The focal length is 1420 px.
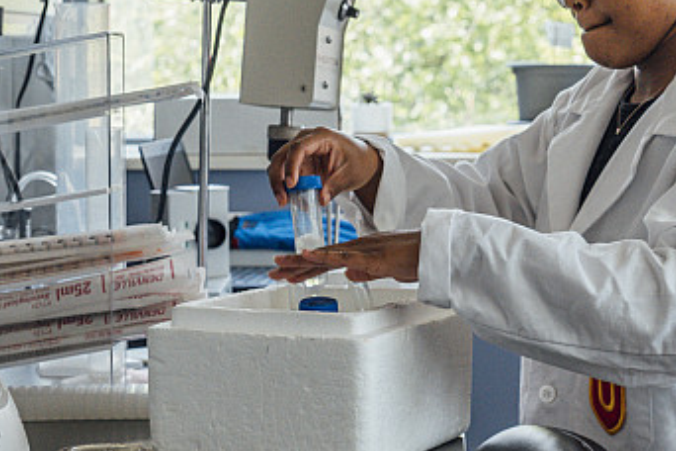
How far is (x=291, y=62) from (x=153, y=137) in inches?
67.8

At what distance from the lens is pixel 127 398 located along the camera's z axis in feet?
5.27

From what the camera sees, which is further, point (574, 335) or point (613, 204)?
point (613, 204)

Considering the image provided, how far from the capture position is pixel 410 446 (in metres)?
1.38

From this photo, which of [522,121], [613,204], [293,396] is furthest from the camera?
[522,121]

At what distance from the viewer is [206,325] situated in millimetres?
1351

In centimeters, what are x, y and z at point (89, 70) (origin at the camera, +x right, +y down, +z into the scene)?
(-36, -23, 211)

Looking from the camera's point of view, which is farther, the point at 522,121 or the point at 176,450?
the point at 522,121

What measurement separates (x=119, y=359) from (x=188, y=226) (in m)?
0.83

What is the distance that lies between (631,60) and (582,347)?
429 millimetres

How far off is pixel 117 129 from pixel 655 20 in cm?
79

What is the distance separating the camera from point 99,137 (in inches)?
81.8

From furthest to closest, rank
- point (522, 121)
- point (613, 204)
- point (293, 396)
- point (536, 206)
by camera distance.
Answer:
point (522, 121) → point (536, 206) → point (613, 204) → point (293, 396)

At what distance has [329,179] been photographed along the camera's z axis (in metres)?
1.72

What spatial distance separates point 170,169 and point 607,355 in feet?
4.60

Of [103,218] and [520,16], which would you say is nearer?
[103,218]

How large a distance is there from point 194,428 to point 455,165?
72 cm

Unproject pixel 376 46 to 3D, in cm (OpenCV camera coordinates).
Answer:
(10, -45, 359)

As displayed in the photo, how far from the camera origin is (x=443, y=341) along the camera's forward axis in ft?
4.66

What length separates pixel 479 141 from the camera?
329 centimetres

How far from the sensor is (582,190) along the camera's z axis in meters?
1.73

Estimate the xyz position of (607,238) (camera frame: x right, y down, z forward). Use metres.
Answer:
(0.31, 0.02, 1.63)

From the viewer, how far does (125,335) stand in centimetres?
171
